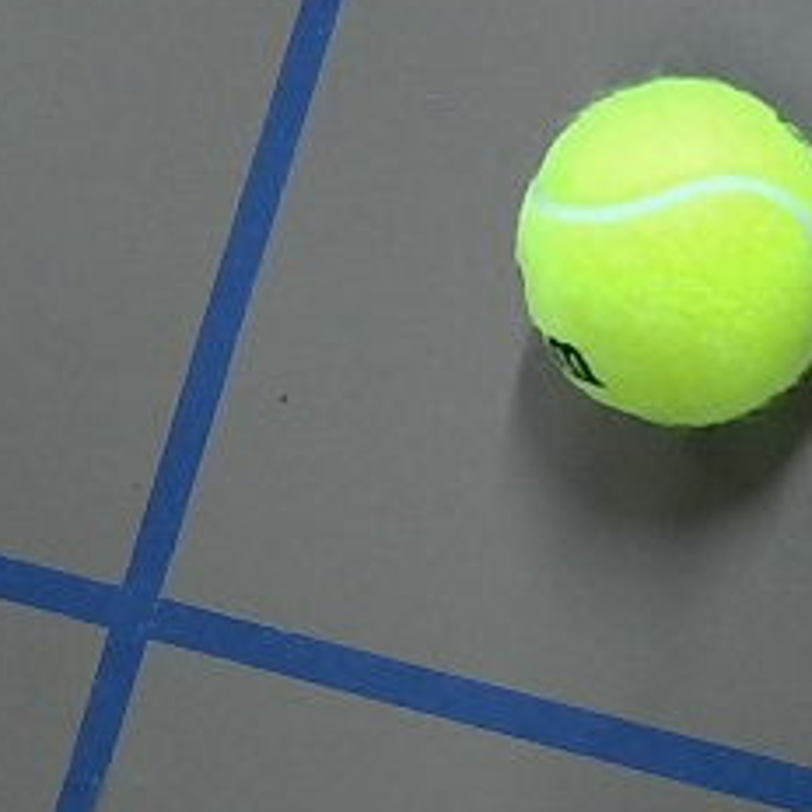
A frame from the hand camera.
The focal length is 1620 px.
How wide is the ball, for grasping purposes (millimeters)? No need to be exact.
~66 millimeters.
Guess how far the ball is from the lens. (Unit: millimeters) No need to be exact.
~299 millimeters.
